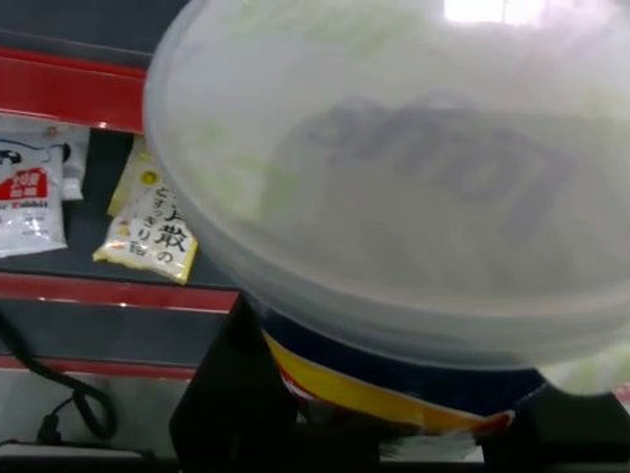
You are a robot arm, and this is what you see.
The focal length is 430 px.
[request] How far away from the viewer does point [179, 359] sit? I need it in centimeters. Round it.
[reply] That's 96 centimeters.
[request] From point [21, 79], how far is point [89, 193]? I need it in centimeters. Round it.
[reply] 43 centimeters
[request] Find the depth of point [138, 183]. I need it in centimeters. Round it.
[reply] Approximately 65 centimeters.
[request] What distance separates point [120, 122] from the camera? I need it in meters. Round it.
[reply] It's roughly 0.28 meters from the lens.
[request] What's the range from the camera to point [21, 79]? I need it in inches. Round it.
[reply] Roughly 10 inches.
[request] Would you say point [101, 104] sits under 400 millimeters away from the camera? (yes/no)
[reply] yes
